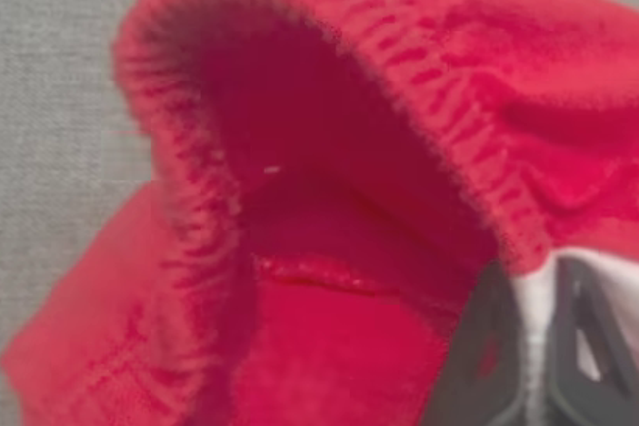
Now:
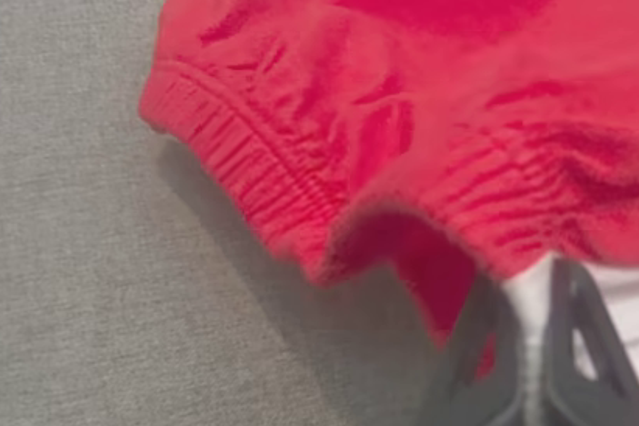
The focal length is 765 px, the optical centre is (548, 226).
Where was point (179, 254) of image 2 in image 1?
out of view
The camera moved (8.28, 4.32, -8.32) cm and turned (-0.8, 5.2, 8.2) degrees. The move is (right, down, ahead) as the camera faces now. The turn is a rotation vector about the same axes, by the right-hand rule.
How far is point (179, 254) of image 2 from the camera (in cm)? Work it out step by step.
In image 1: out of view, so can't triangulate
Depth ≈ 20.9 cm
